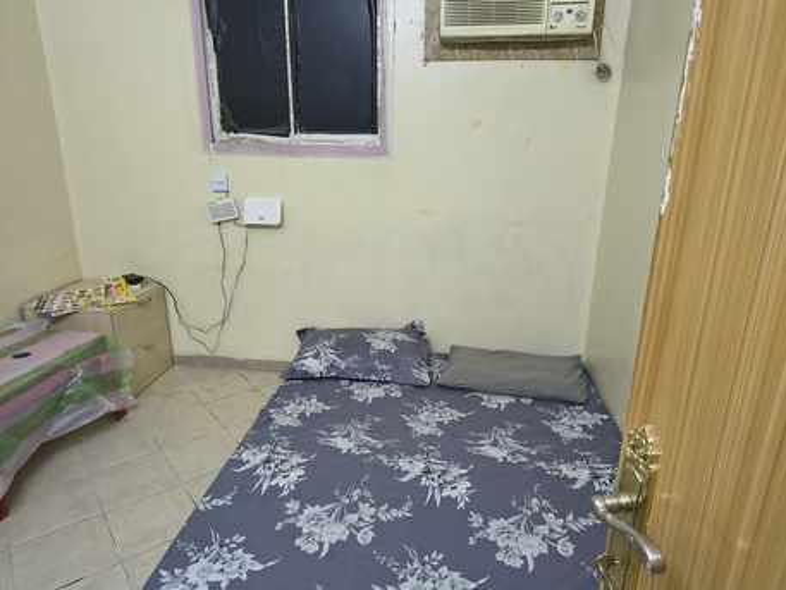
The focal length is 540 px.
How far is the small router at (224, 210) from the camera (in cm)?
295.7
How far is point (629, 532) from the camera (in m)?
0.702
